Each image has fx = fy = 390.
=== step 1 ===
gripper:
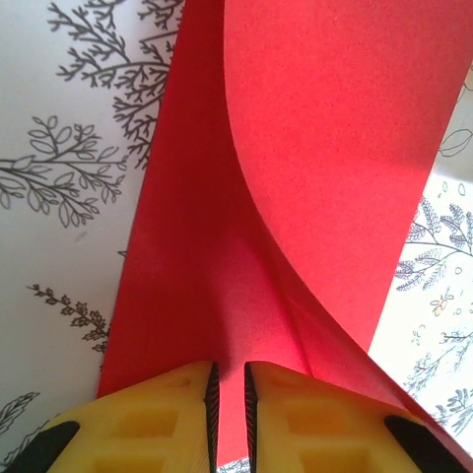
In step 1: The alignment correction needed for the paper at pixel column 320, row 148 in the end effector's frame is 22 mm right and 50 mm up.
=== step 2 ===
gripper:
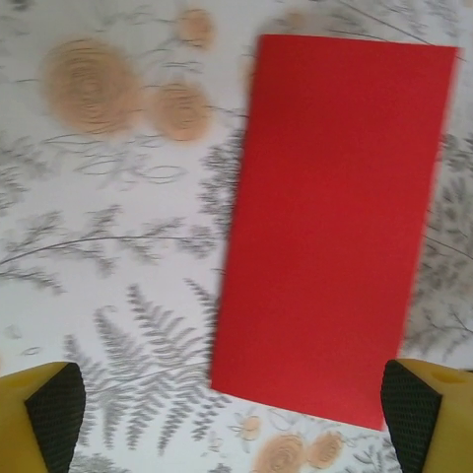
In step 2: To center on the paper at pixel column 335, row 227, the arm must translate right.
